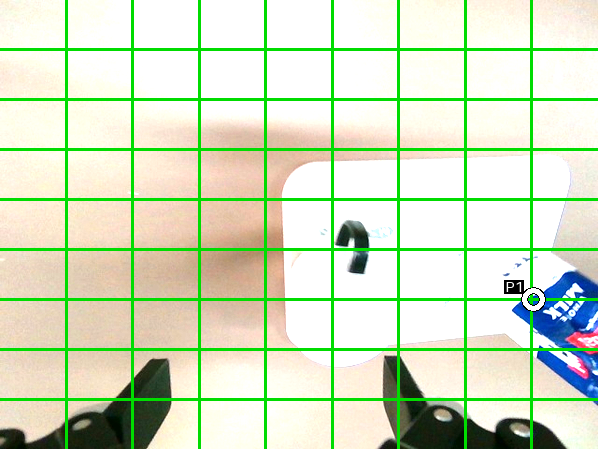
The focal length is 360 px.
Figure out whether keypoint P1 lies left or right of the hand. right
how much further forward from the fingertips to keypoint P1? 13.9 cm
